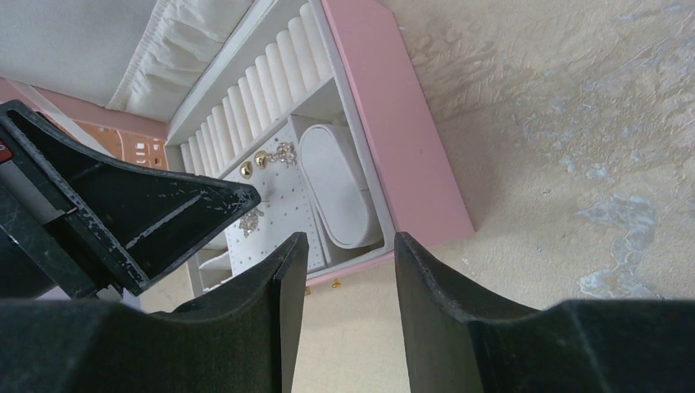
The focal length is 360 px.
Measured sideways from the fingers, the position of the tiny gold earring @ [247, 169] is 7.6 centimetres left.
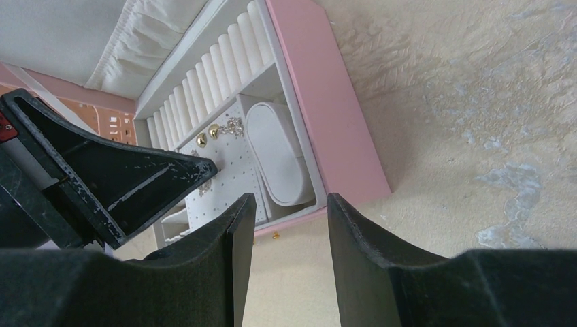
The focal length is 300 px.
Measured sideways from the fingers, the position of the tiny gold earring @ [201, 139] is 8.0 centimetres left.
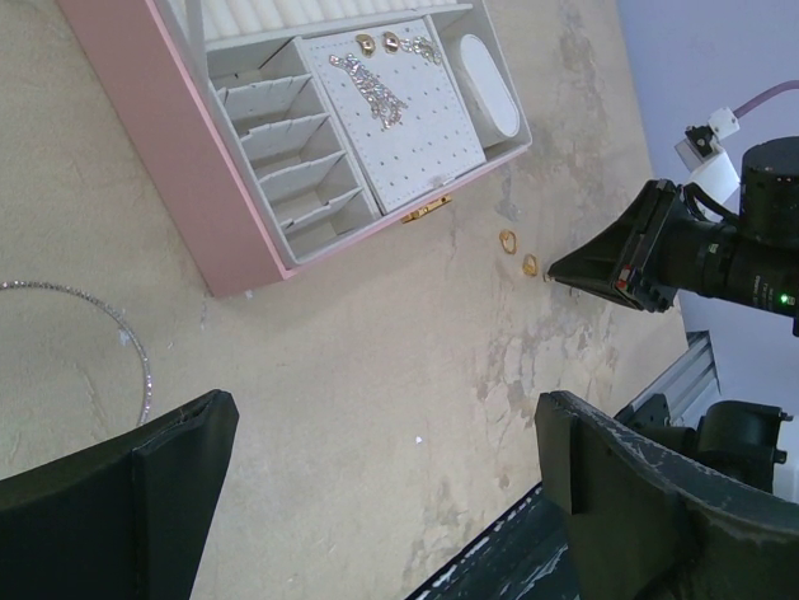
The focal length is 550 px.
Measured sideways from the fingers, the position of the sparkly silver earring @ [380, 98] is 1.4 centimetres left.
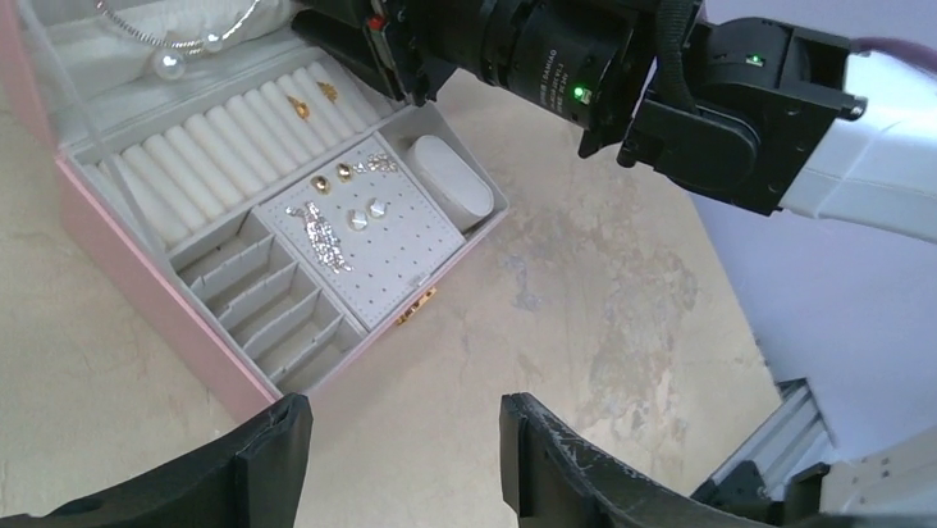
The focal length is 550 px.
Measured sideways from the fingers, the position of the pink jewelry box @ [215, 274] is 10.9 centimetres left.
